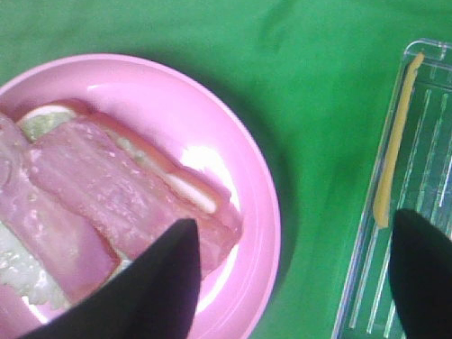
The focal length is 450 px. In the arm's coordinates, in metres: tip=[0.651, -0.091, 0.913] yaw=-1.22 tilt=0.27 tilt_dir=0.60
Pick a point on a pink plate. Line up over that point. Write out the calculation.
Pink plate: at (163, 105)
Spot straight below the gripper: (300, 149)
Offset right in the image ≈ -0.089 m
Offset up in the image ≈ 0.028 m
Image right, in the arm's axes = (cos(yaw), sin(yaw)) = (cos(-1.22), sin(-1.22)) = (0.344, -0.939)
Image up, in the arm's axes = (-sin(yaw), cos(yaw)) = (0.939, 0.344)
Move = offset right × image right + offset up × image up = -0.089 × (0.344, -0.939) + 0.028 × (0.939, 0.344) = (-0.004, 0.093) m
Goal = tip + move = (0.651, -0.091) + (-0.004, 0.093) = (0.647, 0.002) m
Distance to move = √((-0.004)² + 0.093²) = 0.093 m
Already lined up (within 0.02 m)? 0.093 ≥ 0.02, so no
